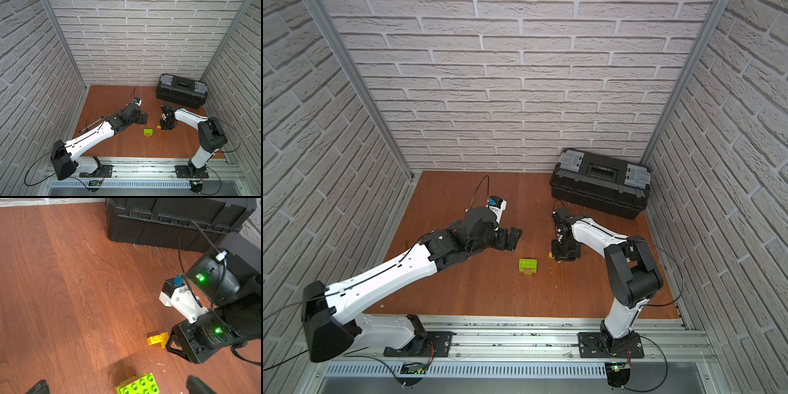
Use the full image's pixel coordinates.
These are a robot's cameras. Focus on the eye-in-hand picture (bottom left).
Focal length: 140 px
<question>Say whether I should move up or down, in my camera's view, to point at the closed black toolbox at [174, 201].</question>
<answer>up</answer>
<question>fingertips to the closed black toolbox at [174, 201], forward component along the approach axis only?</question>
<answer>14.5 in</answer>
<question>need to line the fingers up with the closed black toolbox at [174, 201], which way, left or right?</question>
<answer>right</answer>
